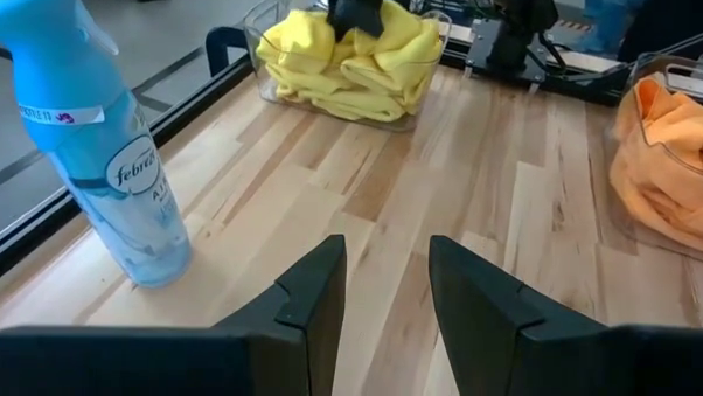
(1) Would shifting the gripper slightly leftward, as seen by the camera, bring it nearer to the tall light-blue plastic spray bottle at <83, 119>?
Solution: yes
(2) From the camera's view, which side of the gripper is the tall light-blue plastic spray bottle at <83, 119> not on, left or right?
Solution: right
